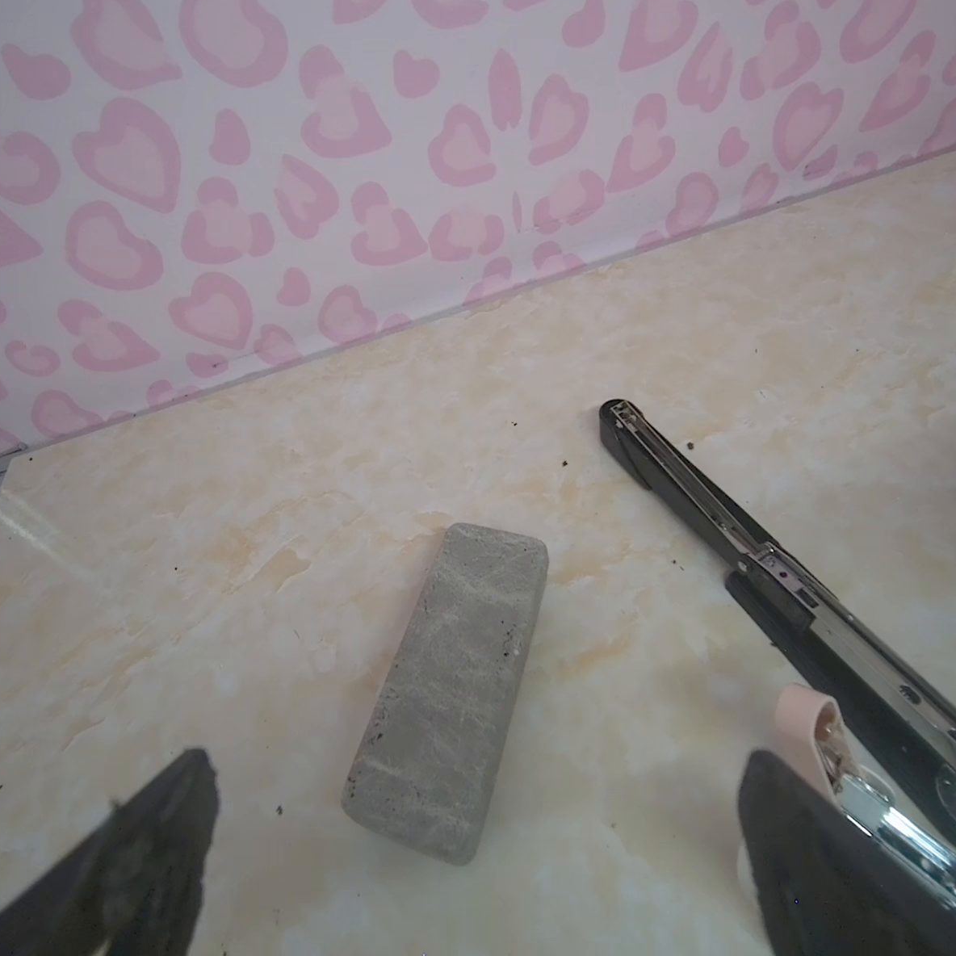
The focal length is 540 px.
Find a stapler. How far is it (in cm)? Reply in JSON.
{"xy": [807, 626], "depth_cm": 28.3}
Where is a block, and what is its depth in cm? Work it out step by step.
Location: (454, 684)
Edges: (388, 674), (514, 706)
Apparent span = sqrt((514 - 388)^2 + (706 - 674)^2) = 130 px
Physical span: about 6.8 cm
Distance = focal length * physical span / apparent span = 540 * 6.8 / 130 = 28.2 cm
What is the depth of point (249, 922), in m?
0.264
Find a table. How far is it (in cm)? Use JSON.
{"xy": [892, 323], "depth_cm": 43.3}
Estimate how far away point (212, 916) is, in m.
0.268
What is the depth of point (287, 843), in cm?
28.2
